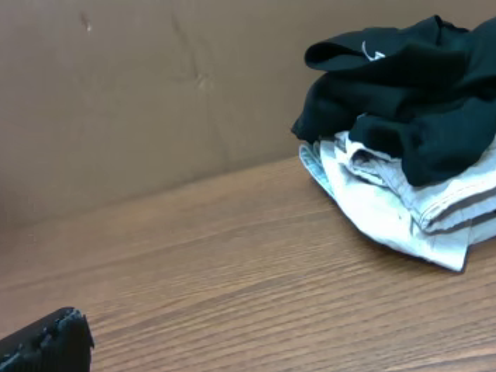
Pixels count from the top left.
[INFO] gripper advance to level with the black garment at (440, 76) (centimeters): 31.2
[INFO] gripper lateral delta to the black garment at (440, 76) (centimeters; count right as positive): +11.5
